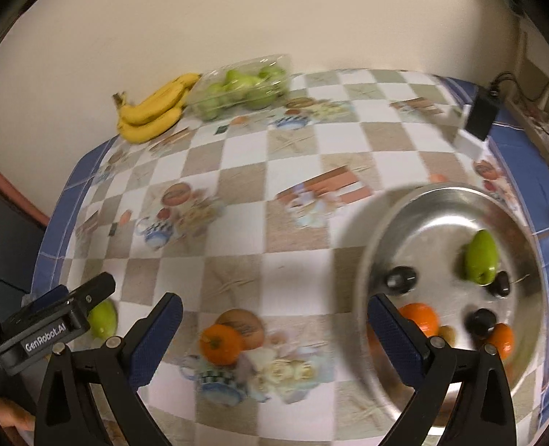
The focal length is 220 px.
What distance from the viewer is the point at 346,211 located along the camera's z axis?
22.3 cm

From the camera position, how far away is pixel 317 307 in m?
0.19

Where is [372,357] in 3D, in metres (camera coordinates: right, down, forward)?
(0.073, 0.098, 0.130)

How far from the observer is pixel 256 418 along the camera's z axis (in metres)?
0.14

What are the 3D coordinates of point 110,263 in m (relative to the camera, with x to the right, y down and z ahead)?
(-0.250, 0.059, 0.269)

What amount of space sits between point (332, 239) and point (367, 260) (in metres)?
0.05

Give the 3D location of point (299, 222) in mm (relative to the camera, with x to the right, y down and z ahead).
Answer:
(25, -1, 230)

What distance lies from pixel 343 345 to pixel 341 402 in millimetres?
54

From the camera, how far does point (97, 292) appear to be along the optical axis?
0.12 metres

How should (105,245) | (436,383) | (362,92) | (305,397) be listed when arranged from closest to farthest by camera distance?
(436,383)
(305,397)
(105,245)
(362,92)

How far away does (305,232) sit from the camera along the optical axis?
0.22 meters

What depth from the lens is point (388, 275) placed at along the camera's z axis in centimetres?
17.3

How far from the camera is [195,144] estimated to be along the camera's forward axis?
1.107 ft

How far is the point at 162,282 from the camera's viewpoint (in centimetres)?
23.3

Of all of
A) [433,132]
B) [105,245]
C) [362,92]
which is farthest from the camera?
[362,92]

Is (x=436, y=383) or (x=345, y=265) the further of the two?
(x=345, y=265)

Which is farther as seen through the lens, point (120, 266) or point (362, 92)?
point (362, 92)

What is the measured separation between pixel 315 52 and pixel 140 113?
1.242 feet

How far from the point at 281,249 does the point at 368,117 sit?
0.775 ft

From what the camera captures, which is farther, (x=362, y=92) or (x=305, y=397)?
(x=362, y=92)

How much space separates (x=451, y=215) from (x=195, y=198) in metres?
0.31

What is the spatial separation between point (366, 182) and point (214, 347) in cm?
22.6

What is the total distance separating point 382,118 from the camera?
0.28 metres
